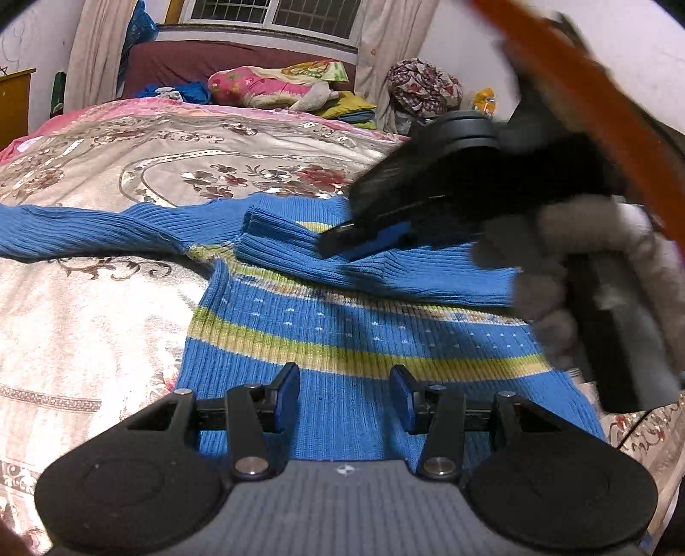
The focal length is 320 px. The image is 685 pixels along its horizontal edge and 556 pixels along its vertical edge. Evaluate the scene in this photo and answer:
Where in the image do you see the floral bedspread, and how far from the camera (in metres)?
[86, 342], 0.150 metres

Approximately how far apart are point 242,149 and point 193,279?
420mm

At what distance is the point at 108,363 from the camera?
0.148 meters

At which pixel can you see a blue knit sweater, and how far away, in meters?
(343,325), 0.227 meters

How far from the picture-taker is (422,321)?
254 mm

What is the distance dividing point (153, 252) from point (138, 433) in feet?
0.649

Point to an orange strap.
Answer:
(600, 99)

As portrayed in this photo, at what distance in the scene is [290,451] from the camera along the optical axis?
147 mm

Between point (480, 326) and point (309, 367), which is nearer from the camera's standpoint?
point (309, 367)

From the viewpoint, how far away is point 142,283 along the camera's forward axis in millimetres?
194

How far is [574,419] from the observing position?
0.212 metres

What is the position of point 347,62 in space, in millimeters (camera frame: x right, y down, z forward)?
(20, -1603, 1761)

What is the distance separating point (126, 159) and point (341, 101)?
1.618 metres

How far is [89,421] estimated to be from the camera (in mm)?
120

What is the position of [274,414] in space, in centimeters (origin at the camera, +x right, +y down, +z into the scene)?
(-2.3, 3.8, 9.7)

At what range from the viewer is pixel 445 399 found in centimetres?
9.3

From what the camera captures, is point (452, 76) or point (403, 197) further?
point (452, 76)

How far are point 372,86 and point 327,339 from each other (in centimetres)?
219.1

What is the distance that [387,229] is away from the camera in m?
0.143

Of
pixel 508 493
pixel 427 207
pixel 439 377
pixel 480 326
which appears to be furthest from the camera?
pixel 480 326
